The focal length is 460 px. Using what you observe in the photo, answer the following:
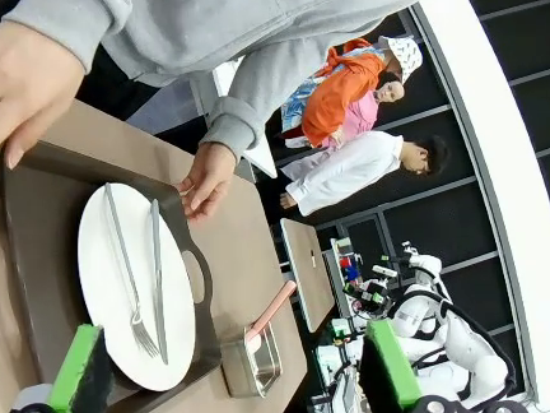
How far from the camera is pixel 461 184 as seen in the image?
4.496 m

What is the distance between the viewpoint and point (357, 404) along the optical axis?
2653 millimetres

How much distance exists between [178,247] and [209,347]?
15.8 centimetres

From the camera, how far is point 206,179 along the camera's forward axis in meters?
0.708

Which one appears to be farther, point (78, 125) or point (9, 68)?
point (78, 125)

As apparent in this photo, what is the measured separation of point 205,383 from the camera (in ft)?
2.157

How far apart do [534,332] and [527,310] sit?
0.241 m

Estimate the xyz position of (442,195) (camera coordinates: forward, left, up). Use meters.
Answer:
(4.535, -1.718, 0.110)

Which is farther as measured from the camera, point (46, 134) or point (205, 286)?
point (205, 286)

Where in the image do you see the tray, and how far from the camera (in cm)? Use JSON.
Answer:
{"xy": [46, 277], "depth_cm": 39.4}

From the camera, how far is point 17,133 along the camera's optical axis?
32.9cm

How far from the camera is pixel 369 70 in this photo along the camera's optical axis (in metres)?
2.109

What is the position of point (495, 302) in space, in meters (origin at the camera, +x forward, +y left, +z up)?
(4.352, -2.298, -0.979)

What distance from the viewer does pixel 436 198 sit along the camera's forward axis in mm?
4550

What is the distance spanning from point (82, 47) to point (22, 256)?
7.56 inches

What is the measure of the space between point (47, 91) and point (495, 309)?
4867mm

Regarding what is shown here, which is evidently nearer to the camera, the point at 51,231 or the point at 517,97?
the point at 51,231

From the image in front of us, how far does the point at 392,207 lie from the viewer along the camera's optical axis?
464.7 centimetres
